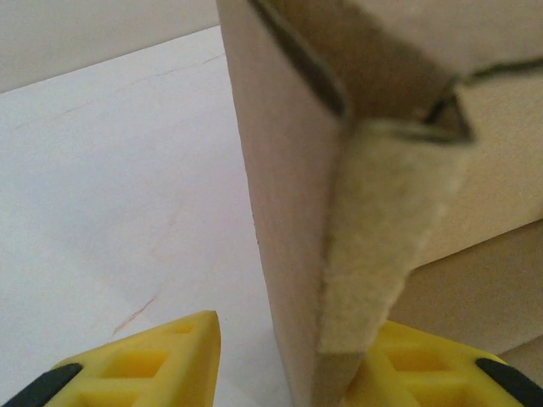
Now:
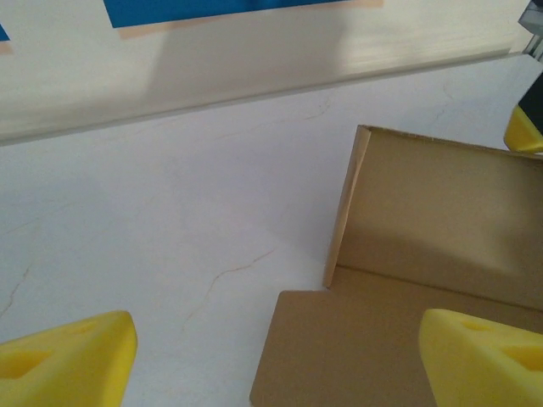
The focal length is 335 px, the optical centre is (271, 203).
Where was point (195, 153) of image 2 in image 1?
[14, 146]
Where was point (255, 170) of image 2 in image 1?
[122, 152]
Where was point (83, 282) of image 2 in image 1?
out of view
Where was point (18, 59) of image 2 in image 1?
out of view
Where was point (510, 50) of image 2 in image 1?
out of view
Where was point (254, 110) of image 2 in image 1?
[124, 66]
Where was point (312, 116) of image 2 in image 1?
[216, 56]
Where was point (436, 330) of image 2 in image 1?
on the gripper
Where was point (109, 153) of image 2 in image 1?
out of view
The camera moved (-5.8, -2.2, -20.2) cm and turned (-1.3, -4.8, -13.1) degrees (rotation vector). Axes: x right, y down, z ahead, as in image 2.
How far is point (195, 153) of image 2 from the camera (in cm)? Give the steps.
In image 1: (14, 146)
Lens distortion: small
Corrected for the turn = (14, 146) rotated by (1.3, 4.8, 13.1) degrees = (73, 91)
Parallax in x = 73 - 195 = -122 px
Pixels from centre = 73 - 271 = -198 px
Depth = (focal length * move right - pixels from centre * move ahead) / parallax = (335 * (-5.8) - (-198) * (-20.2)) / (-122) = (-1943 - 3999.6) / (-122) = -5942.6 / (-122) = 48.7 cm
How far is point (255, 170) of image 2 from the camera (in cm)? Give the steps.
In image 1: (122, 152)
Lens distortion: small
Corrected for the turn = (122, 152) rotated by (1.3, 4.8, 13.1) degrees = (169, 117)
Parallax in x = 169 - 255 = -86 px
Pixels from centre = 169 - 271 = -102 px
Depth = (focal length * move right - pixels from centre * move ahead) / parallax = (335 * (-5.8) - (-102) * (-20.2)) / (-86) = (-1943 - 2060.4) / (-86) = -4003.4 / (-86) = 46.6 cm
